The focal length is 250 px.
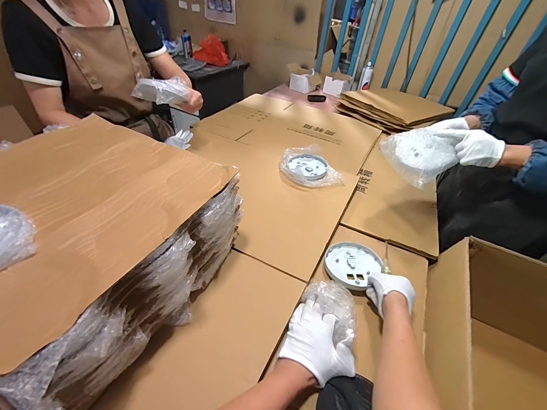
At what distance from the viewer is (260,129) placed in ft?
3.542

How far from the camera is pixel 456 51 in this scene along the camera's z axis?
4.183ft

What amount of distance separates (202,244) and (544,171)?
718 millimetres

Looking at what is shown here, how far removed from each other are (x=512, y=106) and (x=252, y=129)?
0.828 metres

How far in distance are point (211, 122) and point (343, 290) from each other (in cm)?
92.5

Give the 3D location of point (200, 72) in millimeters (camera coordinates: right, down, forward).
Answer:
(-466, -853, 1595)

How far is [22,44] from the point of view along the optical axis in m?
0.622

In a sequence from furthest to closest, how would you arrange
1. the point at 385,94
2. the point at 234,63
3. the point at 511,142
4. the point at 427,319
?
the point at 234,63
the point at 385,94
the point at 511,142
the point at 427,319

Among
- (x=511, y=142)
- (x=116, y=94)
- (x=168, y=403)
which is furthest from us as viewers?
(x=116, y=94)

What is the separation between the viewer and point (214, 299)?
507mm

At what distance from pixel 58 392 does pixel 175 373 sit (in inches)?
6.64

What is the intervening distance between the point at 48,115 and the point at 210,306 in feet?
2.497

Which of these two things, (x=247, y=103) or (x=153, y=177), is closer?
(x=153, y=177)

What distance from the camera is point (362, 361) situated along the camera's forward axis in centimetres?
44.8

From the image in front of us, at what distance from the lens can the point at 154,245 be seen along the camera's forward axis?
350 mm

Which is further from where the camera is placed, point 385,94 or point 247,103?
point 385,94

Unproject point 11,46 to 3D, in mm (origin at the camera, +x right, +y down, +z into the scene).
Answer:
(-645, -390, 614)

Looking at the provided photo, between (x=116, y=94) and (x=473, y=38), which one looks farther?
(x=473, y=38)

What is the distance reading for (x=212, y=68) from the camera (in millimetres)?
1645

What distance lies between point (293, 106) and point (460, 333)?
3.710ft

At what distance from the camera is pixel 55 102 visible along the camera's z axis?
2.449ft

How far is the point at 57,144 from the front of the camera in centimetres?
51.7

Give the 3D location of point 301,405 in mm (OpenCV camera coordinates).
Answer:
(46, 328, 397)
